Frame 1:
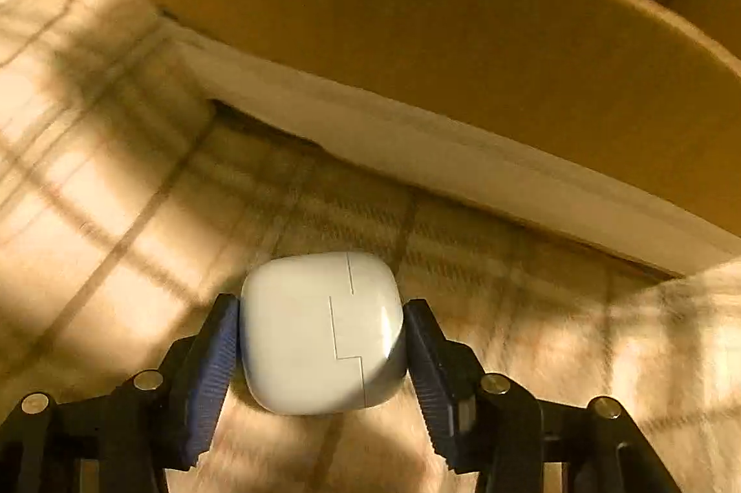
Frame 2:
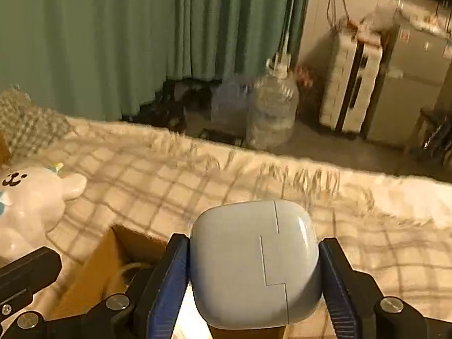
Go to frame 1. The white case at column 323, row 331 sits 102 millimeters from the camera.
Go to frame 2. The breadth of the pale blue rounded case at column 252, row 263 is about 46 millimeters.
